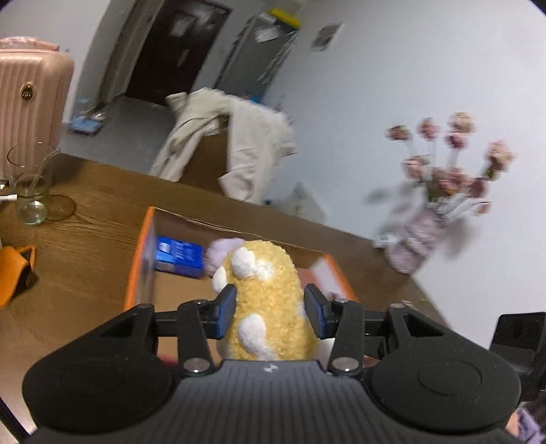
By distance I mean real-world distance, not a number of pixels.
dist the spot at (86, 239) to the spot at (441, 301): 97.4 centimetres
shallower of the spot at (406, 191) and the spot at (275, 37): the spot at (406, 191)
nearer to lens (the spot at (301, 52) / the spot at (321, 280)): the spot at (321, 280)
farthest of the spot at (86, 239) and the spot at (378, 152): the spot at (378, 152)
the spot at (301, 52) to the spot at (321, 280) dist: 248.3 centimetres
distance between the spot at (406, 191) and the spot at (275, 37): 243.1 centimetres
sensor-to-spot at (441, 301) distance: 70.5 centimetres
